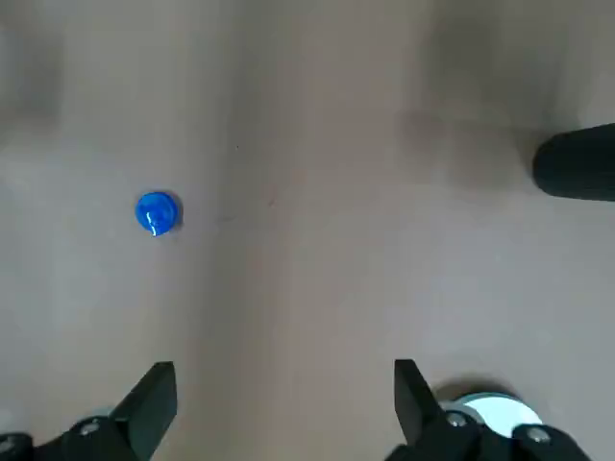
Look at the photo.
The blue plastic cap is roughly 63 mm across.
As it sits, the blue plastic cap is 41 mm tall.
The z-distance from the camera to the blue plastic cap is 546 mm.
